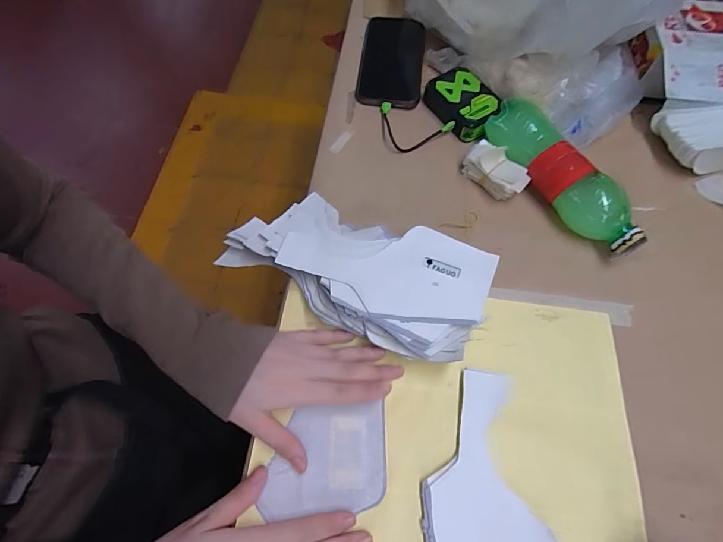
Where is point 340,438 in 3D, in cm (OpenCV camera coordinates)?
(-1.8, 14.0, 32.8)

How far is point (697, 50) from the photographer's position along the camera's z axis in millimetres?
458

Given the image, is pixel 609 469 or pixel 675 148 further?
pixel 675 148

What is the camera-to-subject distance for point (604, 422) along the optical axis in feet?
1.112

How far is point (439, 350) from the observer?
334mm

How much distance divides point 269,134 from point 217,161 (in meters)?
0.201

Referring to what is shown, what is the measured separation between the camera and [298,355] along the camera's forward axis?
32.8cm

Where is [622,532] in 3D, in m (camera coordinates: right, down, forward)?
(0.201, 0.202, 0.305)

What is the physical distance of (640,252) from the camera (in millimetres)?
411

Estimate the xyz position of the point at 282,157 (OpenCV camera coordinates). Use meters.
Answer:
(-0.272, -0.388, 1.351)

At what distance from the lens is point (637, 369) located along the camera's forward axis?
1.196 ft

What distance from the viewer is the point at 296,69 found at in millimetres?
1649

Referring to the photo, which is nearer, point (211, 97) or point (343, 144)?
point (343, 144)

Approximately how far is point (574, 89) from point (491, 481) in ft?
1.351

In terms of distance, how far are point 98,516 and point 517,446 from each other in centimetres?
39.2

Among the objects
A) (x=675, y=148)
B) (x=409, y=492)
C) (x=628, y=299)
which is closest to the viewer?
(x=409, y=492)

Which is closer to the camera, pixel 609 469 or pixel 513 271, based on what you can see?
pixel 609 469

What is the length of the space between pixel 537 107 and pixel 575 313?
0.233m

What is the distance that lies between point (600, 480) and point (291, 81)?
173.0cm

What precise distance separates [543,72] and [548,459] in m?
0.406

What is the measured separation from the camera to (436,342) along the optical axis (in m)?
0.332

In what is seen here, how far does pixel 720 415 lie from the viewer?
34.5 cm

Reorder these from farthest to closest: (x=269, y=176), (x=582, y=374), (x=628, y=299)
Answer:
(x=269, y=176) → (x=628, y=299) → (x=582, y=374)
